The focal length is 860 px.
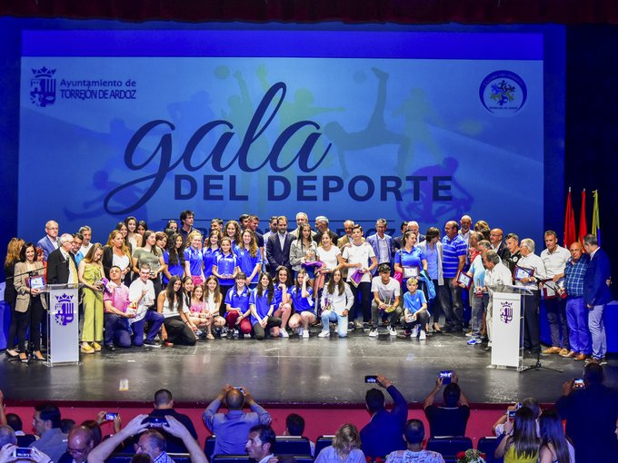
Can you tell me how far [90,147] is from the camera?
1355cm

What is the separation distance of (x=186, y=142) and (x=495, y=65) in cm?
499

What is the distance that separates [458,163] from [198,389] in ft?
22.5

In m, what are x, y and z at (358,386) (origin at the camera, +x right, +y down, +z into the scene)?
(0.48, 1.51, 8.41)

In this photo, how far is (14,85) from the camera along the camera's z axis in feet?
43.5

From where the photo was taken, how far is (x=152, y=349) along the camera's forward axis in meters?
10.4

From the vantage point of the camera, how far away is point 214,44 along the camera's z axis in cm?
1361

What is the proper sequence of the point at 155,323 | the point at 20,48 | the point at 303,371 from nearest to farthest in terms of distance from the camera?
1. the point at 303,371
2. the point at 155,323
3. the point at 20,48

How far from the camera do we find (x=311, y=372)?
29.6ft

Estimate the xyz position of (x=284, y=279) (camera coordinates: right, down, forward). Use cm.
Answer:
(-32, 63, 1139)

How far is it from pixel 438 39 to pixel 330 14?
4.18 meters

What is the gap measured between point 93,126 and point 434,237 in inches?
225

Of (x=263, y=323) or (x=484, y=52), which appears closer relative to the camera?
(x=263, y=323)

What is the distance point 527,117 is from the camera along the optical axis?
13570mm

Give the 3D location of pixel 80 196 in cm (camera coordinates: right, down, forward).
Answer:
(-359, -55, 1358)

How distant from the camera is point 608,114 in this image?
39.5ft

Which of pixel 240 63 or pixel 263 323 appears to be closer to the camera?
pixel 263 323

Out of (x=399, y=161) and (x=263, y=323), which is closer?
(x=263, y=323)

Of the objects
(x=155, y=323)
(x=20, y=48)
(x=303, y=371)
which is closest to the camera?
(x=303, y=371)

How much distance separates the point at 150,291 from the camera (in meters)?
10.6

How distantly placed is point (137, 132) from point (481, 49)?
5.54m

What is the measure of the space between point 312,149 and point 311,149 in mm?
14

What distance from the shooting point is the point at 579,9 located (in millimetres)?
9383
